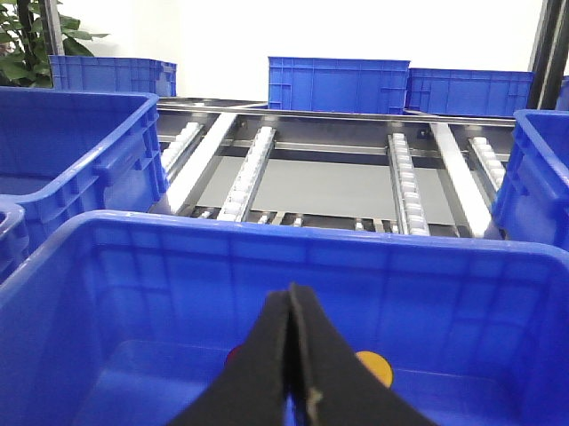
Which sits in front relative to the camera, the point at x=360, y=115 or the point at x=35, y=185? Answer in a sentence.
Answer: The point at x=35, y=185 is the nearer one.
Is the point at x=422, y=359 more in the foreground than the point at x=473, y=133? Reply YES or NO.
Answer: YES
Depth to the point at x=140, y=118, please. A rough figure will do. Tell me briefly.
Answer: 62 centimetres or so.
